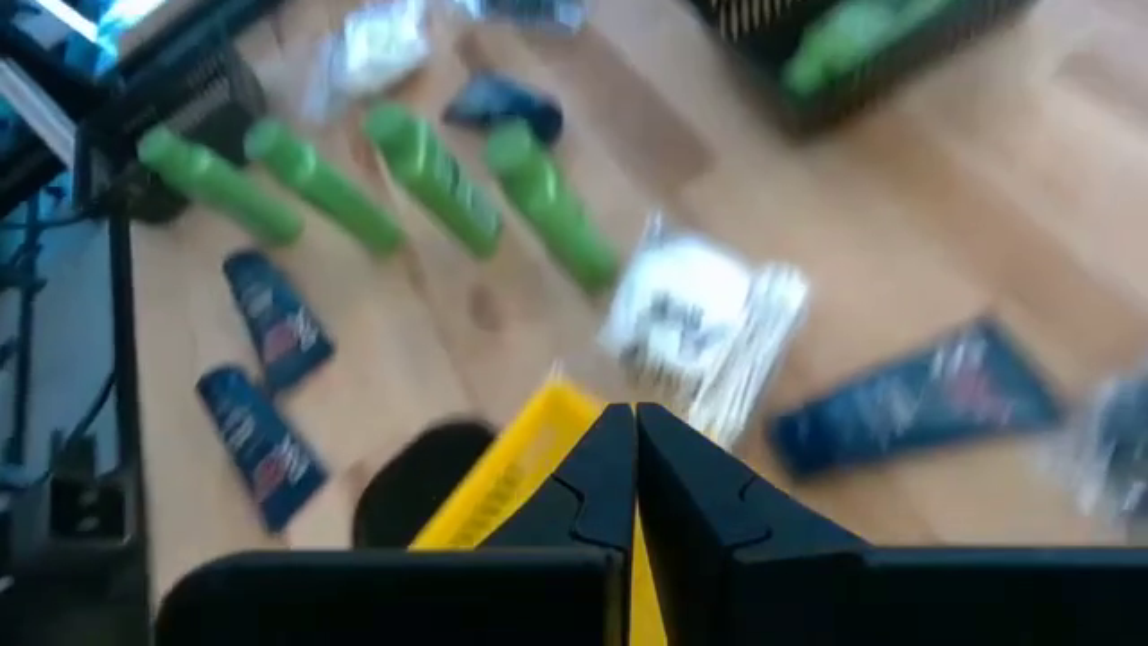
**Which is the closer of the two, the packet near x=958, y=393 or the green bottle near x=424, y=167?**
It looks like the packet is nearer.

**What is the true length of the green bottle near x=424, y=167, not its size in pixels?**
It comes to about 9.8 cm.

